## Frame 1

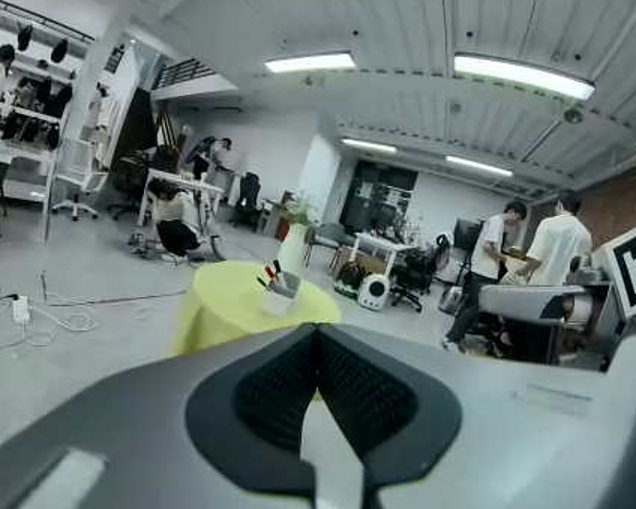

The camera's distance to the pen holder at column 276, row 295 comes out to 0.61 m.
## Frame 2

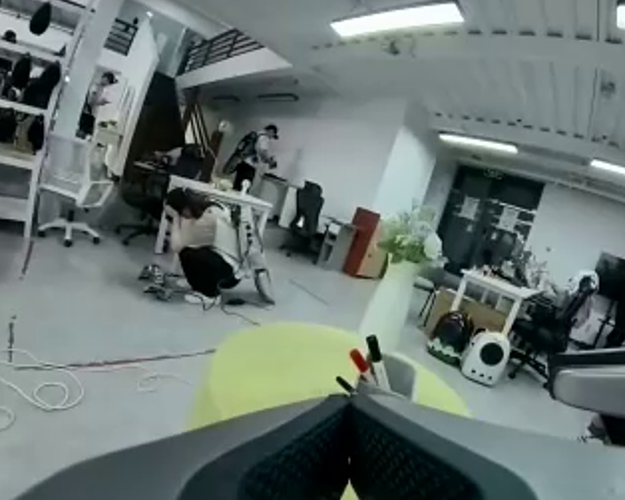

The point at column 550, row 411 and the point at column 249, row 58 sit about 6.07 m from each other.
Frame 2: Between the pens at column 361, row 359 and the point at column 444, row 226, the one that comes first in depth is the pens at column 361, row 359.
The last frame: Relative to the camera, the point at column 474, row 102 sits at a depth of 3.40 m.
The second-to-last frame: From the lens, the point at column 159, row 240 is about 2.21 m away.
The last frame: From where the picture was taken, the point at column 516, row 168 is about 4.23 m away.
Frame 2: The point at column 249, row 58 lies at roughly 4.62 m from the camera.
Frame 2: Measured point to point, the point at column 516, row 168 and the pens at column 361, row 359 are 5.26 m apart.
